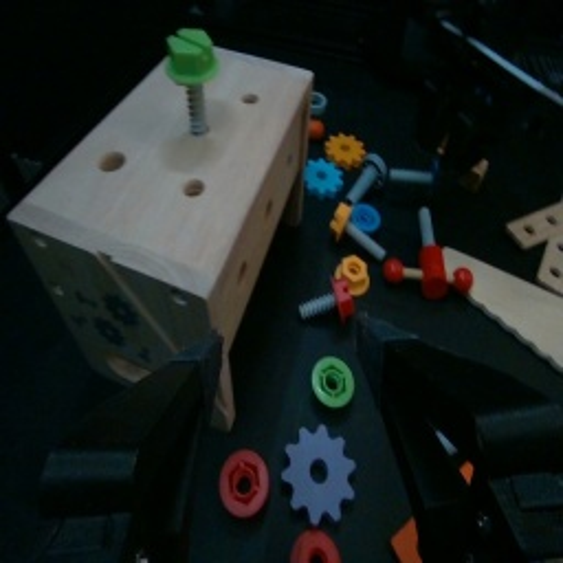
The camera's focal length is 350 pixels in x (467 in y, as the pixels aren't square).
Query: Tell me which of the spot at pixel 100,232 and the spot at pixel 159,161 is more distant from the lens.
Result: spot at pixel 159,161
Query: The spot at pixel 368,436: less than 50 cm from camera? Answer yes or no.
Result: yes
Query: Going by depth from the camera, is the spot at pixel 115,350 the nearer one relative to the spot at pixel 69,511? Answer yes or no.
Result: no
Query: Range to the spot at pixel 352,506, in cm? Round it. Number only.
Result: 24
Query: What's the camera's distance to the spot at pixel 122,139, in cm? Round it. Number only.
Result: 23
